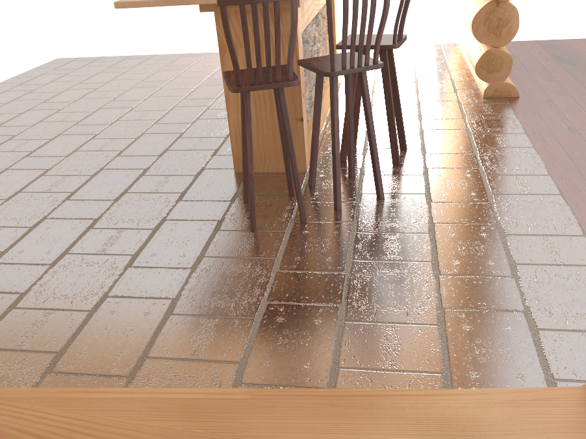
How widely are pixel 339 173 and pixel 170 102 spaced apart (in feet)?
10.3

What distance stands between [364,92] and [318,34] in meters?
1.75

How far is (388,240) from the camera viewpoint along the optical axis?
3190 mm

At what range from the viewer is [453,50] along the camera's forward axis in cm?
730

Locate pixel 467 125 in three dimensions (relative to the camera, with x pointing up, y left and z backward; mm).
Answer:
(782, -1453, -4765)

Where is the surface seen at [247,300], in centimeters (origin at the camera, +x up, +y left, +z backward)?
(-39, 22, -279)

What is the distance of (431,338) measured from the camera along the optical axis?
245cm

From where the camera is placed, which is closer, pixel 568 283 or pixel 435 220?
pixel 568 283

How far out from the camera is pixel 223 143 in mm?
4810

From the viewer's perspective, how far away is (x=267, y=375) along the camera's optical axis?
7.62 ft

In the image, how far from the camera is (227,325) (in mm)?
2628

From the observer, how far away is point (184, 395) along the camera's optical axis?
6.50ft

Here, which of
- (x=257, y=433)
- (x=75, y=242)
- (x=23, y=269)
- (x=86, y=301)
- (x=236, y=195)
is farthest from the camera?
(x=236, y=195)

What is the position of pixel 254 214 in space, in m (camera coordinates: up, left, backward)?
(0.03, 0.22, -3.37)

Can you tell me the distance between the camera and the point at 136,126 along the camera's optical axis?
5.38 meters

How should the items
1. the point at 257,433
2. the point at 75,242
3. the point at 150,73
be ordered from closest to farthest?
the point at 257,433, the point at 75,242, the point at 150,73

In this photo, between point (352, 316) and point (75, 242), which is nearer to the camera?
point (352, 316)

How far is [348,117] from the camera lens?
12.2 ft

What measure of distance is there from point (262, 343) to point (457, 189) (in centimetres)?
185

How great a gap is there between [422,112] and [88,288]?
133 inches

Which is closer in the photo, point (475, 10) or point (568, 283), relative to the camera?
point (568, 283)

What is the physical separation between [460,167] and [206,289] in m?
2.09

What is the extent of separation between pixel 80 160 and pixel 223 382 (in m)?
3.00
